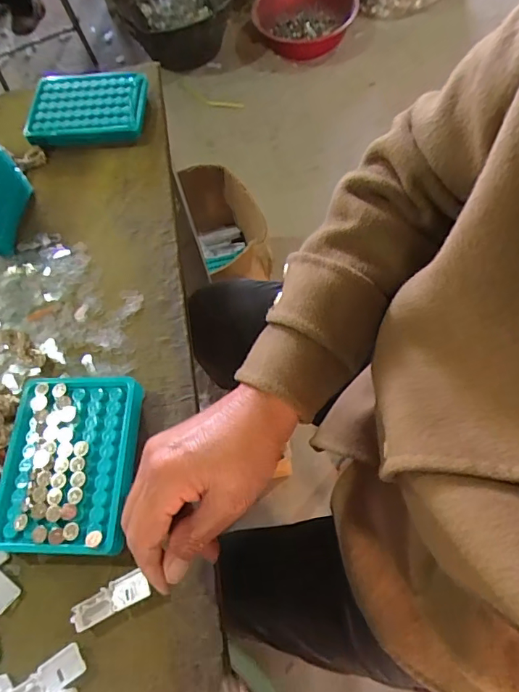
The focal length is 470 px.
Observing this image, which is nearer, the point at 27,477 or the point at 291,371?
the point at 291,371

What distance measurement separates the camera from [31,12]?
1.569m

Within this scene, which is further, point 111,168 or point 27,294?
point 111,168

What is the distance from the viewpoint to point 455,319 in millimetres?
230

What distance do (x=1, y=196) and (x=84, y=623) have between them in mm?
379

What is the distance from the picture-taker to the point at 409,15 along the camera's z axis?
5.434ft

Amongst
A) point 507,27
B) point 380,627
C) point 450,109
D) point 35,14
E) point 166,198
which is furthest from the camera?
point 35,14

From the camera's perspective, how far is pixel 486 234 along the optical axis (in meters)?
0.203

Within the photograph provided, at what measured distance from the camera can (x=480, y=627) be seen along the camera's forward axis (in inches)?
12.51

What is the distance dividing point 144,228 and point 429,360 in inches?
12.74

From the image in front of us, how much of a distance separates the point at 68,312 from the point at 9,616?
0.246m

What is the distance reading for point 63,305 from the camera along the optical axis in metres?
0.440

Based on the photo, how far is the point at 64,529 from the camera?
1.078 feet

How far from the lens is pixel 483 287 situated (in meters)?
0.210

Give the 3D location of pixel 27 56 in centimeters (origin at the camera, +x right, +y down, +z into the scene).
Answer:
(-85.2, -106.2, 171.2)

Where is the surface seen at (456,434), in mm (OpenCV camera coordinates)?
(101, 45, 239)

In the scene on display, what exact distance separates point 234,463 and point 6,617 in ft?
0.698

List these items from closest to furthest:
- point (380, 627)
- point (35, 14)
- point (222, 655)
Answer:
point (222, 655) < point (380, 627) < point (35, 14)

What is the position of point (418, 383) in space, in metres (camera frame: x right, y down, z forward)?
(0.091, 0.021, 0.266)

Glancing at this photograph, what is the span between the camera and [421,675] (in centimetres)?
41.1

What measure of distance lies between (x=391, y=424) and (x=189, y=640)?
20.2 cm

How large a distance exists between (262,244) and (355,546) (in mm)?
662

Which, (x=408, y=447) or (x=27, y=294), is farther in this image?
(x=27, y=294)
